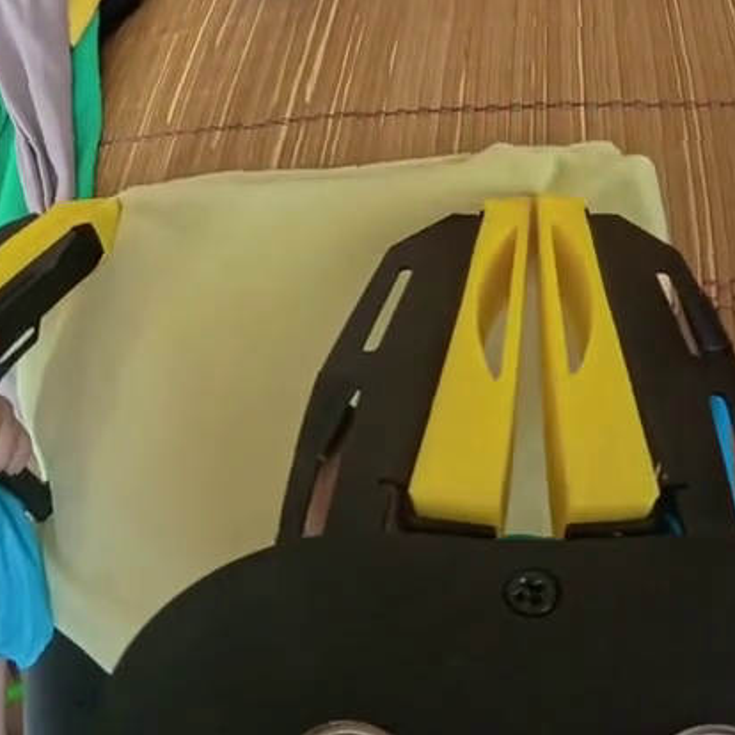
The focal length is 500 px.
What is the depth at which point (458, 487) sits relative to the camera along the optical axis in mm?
69

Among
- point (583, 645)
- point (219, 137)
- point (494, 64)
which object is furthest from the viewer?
point (219, 137)

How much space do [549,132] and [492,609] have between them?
220 mm

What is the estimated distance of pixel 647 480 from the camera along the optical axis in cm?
6.2

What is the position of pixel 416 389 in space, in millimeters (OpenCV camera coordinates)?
(7, 3, 80)

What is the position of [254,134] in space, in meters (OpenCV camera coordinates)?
(-0.077, -0.137, 0.289)

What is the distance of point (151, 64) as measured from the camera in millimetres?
354

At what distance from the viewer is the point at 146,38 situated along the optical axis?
14.44 inches

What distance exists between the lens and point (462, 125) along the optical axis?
22.8 cm

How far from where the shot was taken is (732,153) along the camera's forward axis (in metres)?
0.17

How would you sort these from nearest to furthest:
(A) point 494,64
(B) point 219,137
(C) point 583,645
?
(C) point 583,645
(A) point 494,64
(B) point 219,137

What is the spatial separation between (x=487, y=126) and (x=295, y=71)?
0.459 ft

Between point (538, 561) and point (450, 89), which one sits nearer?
point (538, 561)

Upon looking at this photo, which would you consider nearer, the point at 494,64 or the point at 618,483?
the point at 618,483

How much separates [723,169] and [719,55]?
2.70 inches

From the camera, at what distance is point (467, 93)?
22.8 cm

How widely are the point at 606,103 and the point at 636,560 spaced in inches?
8.82

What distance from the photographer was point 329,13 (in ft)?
0.91

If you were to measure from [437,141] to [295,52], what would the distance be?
13.2 cm

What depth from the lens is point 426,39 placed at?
9.51 inches

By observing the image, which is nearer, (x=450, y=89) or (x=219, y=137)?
(x=450, y=89)

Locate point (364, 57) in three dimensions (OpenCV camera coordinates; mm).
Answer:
(-11, -178, 259)
